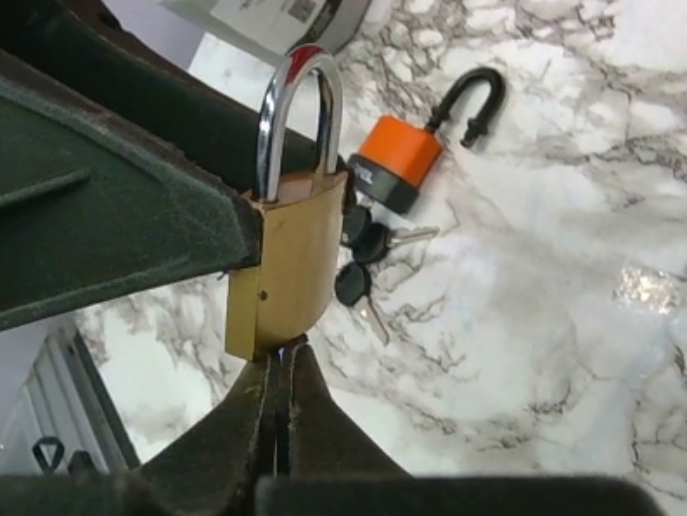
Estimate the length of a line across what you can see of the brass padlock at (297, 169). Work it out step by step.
Physical size ~ 5.7 cm
Edge pixels: (270, 350), (317, 47)
Size in pixels = sqrt((317 - 270)**2 + (350 - 47)**2) = 307 px
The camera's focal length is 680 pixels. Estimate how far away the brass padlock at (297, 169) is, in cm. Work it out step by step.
Distance = focal length * physical size / size in pixels = 680 * 5.7 / 307 = 12.6 cm
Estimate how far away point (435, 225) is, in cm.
33.2
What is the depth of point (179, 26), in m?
0.641
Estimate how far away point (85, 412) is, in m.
0.587
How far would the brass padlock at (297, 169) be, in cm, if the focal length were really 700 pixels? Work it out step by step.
Distance = focal length * physical size / size in pixels = 700 * 5.7 / 307 = 13.0 cm
